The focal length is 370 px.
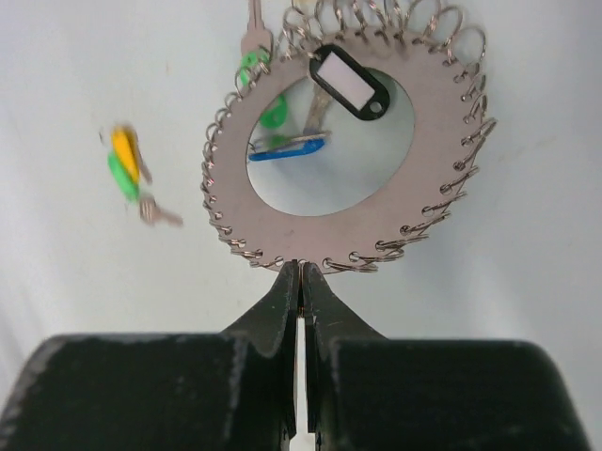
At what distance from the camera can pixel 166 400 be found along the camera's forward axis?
31mm

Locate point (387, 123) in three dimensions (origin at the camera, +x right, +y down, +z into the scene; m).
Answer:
(0.046, -0.059, 0.206)

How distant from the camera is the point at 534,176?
176 mm

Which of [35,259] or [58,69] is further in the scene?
[35,259]

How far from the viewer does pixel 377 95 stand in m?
0.194

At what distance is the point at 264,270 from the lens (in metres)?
0.274

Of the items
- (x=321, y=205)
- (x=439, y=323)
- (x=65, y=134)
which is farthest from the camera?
(x=65, y=134)

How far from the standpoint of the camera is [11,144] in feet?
1.385

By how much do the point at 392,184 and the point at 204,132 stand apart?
0.533ft

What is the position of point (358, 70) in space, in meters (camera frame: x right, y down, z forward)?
(0.028, -0.083, 0.193)

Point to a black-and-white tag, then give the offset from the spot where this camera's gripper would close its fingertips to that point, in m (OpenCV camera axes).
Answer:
[346,83], offset (0.023, -0.094, 0.047)

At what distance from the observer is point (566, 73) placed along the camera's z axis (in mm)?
162

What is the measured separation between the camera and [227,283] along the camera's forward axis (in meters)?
0.295

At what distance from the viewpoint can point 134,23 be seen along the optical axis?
287 millimetres

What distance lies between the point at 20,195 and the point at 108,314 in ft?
0.628

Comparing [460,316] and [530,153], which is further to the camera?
[460,316]

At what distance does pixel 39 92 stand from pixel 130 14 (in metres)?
0.160

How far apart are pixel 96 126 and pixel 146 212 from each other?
0.317 feet
